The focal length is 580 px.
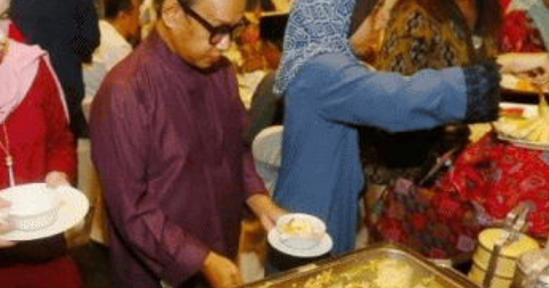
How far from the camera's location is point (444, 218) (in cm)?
213

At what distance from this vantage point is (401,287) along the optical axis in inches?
56.8

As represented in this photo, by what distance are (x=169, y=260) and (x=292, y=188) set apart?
0.67m

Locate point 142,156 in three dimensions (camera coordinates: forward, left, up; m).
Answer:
(1.57, 0.37, -0.04)

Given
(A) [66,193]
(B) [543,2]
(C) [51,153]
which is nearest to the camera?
(A) [66,193]

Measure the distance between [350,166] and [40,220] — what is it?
3.69ft

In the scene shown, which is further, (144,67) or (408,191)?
(408,191)

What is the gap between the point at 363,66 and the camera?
1.85 m

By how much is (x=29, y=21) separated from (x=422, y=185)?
104 inches

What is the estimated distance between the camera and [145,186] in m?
1.60

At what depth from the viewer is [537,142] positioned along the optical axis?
188 cm

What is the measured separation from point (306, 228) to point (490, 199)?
0.69 meters

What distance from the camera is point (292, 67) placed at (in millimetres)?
1919

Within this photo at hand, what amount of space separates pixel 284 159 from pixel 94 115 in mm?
767

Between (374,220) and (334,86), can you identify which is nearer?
(334,86)

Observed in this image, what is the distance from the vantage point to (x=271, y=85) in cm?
283

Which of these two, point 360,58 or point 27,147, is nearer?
point 27,147

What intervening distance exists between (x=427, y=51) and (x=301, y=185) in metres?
0.64

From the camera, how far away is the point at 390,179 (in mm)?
2332

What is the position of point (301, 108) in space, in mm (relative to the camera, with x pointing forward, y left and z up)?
(1944, -83, 114)

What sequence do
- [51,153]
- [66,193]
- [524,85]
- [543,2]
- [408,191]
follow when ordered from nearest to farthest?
[66,193], [51,153], [408,191], [524,85], [543,2]

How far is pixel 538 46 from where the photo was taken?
140 inches

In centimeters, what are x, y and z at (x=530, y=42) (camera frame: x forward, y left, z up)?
(355, -146, 58)
